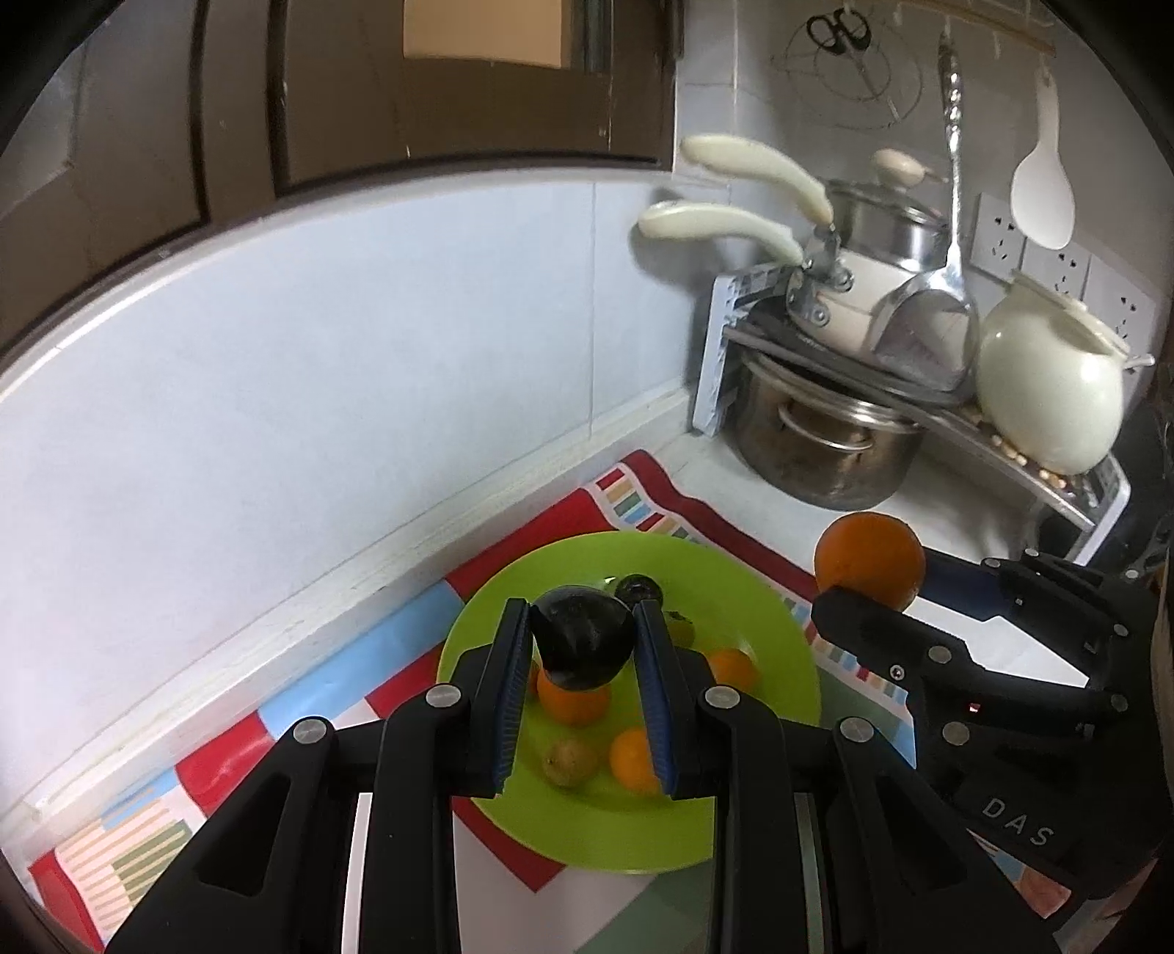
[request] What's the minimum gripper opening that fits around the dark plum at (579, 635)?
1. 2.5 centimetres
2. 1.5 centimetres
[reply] 1
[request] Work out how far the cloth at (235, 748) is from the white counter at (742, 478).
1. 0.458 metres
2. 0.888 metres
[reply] 1
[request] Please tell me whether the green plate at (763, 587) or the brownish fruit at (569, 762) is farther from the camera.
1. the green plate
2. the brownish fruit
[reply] 1
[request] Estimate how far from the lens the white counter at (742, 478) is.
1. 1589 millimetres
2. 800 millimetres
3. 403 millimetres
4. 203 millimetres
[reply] 3
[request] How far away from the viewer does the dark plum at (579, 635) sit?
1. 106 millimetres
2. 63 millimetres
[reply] 1
